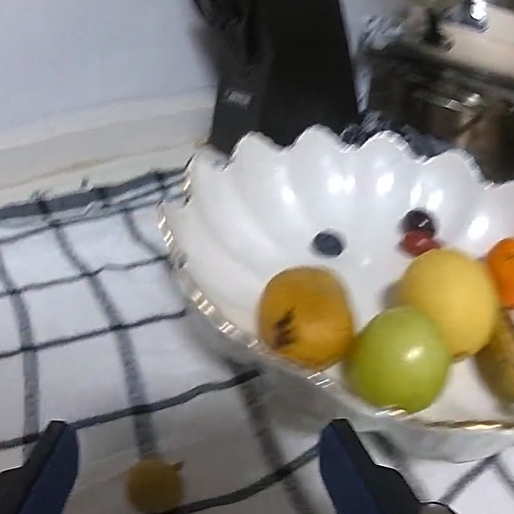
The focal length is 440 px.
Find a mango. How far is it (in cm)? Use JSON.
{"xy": [304, 315], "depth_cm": 19.2}
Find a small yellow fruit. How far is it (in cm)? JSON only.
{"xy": [154, 483], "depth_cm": 16.0}
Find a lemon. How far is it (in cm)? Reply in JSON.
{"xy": [449, 301], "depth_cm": 19.1}
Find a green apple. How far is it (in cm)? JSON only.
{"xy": [399, 365], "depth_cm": 17.1}
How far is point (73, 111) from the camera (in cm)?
42.6
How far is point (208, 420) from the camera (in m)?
0.205
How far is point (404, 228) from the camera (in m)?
0.309
